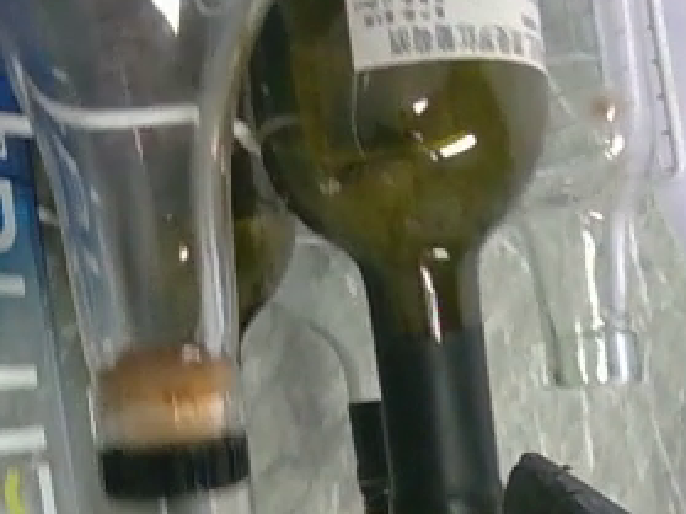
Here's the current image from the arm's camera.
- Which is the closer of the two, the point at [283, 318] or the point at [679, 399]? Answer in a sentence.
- The point at [283, 318] is closest.
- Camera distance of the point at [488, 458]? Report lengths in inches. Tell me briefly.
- Roughly 10.3 inches from the viewpoint.
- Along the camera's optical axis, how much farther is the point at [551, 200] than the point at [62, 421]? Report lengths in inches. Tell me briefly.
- By about 2.4 inches.
